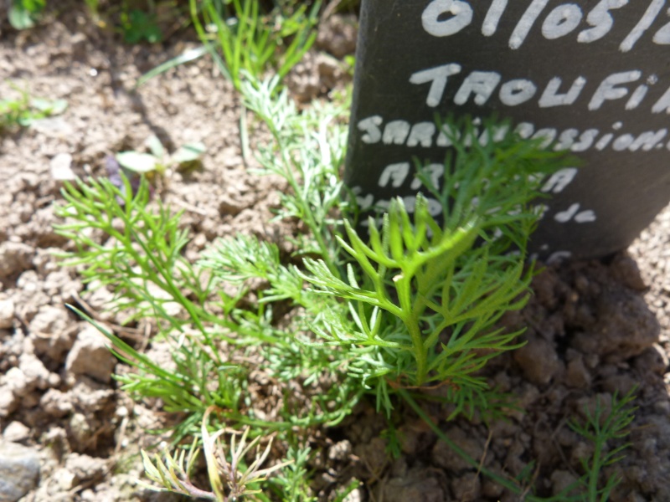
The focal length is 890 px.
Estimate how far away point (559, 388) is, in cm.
31.1
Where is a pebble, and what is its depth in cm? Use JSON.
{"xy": [90, 356], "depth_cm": 31.3}
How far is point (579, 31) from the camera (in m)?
0.270
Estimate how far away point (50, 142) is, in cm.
36.7
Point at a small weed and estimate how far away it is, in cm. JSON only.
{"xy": [160, 157], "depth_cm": 37.0}
